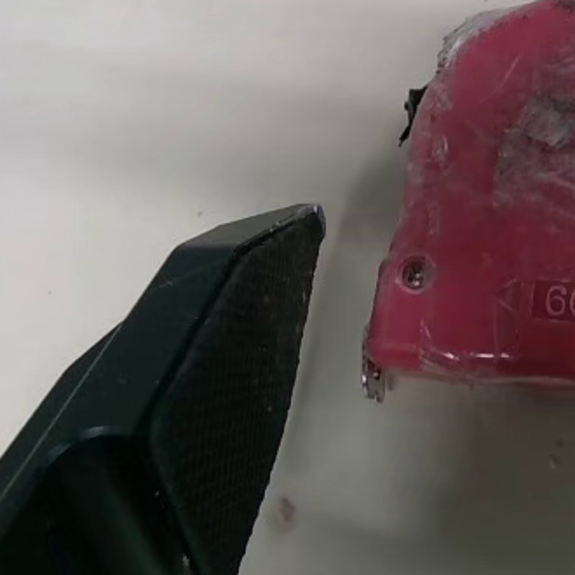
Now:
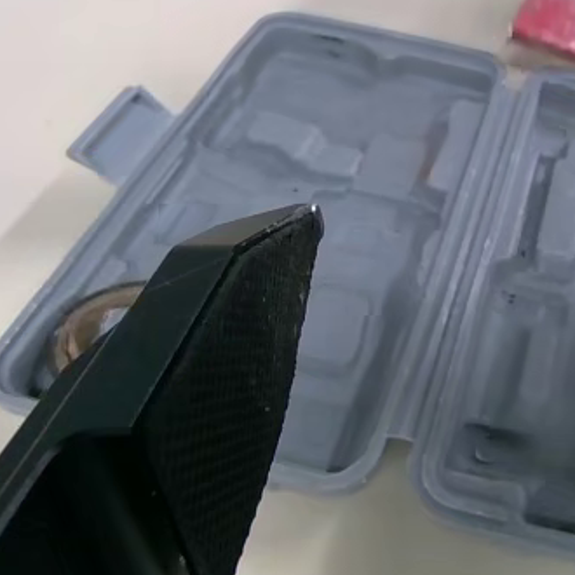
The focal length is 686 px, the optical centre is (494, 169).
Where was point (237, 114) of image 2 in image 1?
out of view
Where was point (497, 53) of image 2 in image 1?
out of view
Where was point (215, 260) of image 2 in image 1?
on the gripper
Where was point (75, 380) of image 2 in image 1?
on the gripper
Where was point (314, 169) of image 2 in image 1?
out of view
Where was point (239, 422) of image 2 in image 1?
on the gripper
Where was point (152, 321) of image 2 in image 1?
on the gripper
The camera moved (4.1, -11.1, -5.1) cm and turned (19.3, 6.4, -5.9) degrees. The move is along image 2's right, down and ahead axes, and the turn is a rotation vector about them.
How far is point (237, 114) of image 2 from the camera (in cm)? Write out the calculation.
In image 1: out of view, so can't triangulate
Depth by eye ≈ 29.1 cm
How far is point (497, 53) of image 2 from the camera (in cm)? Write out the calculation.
In image 1: out of view, so can't triangulate
Depth by eye ≈ 34.5 cm
